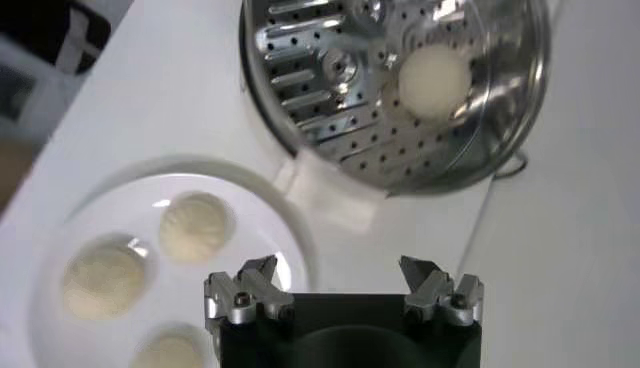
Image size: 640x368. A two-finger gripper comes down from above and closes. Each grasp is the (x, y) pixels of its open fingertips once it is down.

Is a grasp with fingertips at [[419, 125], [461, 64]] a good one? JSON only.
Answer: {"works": true}

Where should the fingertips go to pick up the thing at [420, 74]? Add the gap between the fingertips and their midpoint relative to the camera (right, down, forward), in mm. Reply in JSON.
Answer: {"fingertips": [[406, 50], [457, 115]], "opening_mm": 89, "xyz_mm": [115, -109, 348]}

